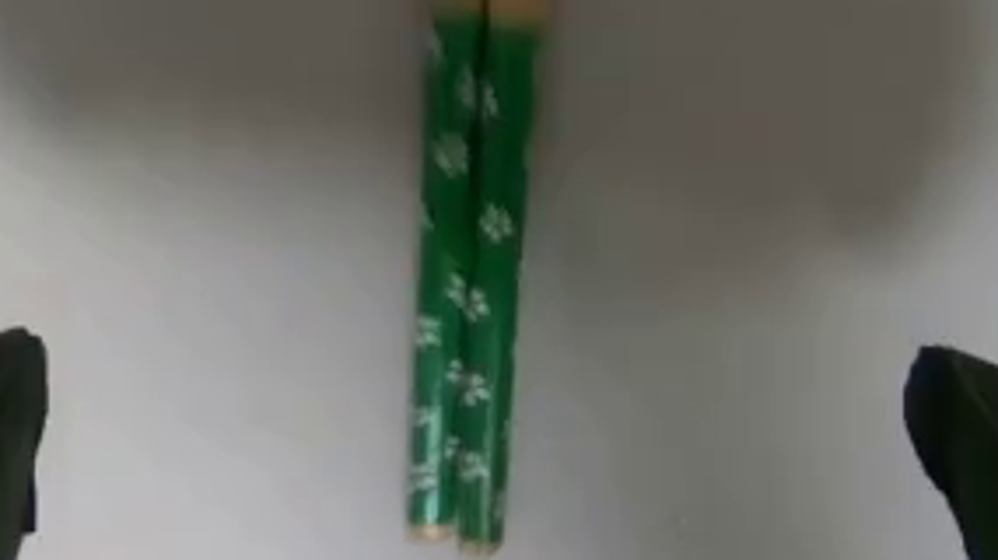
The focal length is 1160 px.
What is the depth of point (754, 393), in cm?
16.5
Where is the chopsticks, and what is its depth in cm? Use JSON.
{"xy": [477, 232], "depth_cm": 15.6}
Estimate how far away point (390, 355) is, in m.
0.17
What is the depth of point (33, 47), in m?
0.16
